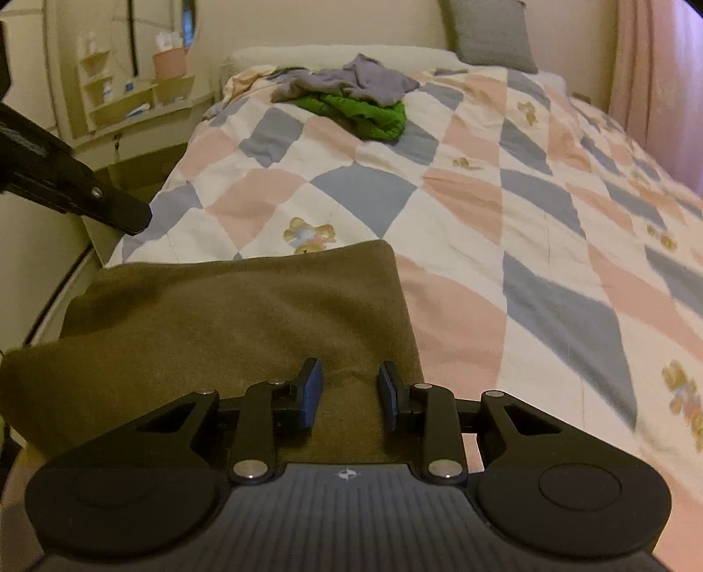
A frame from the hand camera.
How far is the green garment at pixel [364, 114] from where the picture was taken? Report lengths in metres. About 0.509 metres from the camera.
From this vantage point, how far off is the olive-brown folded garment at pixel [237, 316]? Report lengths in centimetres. 17.9 centimetres or so.
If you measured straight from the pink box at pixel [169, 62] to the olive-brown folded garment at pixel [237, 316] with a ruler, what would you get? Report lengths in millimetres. approx 1238 millimetres
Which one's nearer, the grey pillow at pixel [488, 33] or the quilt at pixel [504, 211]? Pretty sure it's the quilt.
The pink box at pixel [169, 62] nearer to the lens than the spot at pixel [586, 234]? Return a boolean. False
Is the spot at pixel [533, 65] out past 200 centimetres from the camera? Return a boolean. False
